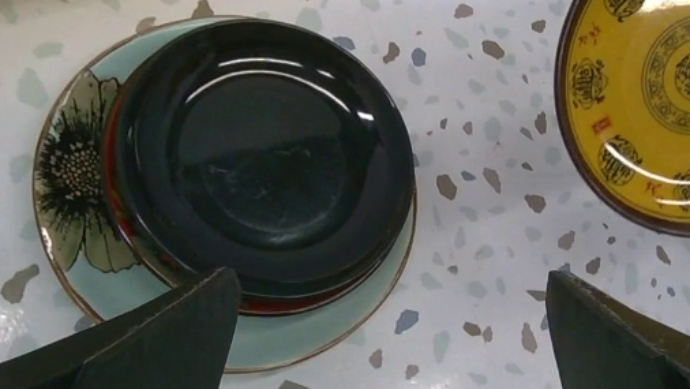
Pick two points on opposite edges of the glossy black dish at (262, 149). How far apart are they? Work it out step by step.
True size: about 14.8 cm
Edges: (119, 107), (408, 208)
Apparent size = sqrt((408 - 119)^2 + (208 - 107)^2) = 306 px
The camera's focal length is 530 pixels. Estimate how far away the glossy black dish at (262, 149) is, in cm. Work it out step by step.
Depth = focal length * true size / apparent size = 530 * 14.8 / 306 = 25.6 cm
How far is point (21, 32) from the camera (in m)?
0.275
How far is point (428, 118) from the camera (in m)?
0.380
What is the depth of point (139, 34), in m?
0.279
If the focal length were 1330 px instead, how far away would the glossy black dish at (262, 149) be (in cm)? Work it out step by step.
Depth = focal length * true size / apparent size = 1330 * 14.8 / 306 = 64.3 cm
